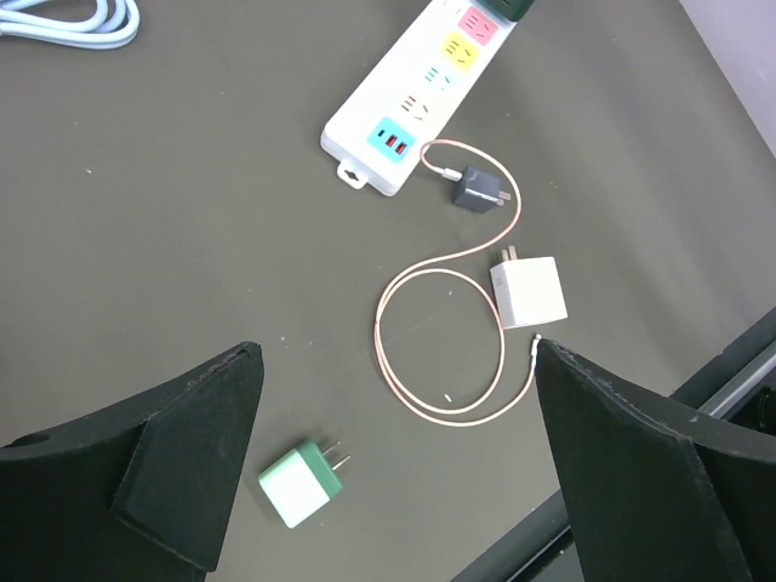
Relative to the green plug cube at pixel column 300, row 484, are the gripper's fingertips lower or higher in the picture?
Higher.
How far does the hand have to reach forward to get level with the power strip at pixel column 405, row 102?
Approx. 31.1 cm.
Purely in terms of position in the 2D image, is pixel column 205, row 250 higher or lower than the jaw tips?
Higher.
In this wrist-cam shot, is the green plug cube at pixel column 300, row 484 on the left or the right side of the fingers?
Left.
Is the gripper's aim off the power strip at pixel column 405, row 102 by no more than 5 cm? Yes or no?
No.
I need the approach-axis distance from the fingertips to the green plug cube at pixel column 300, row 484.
Approx. 2.4 cm.
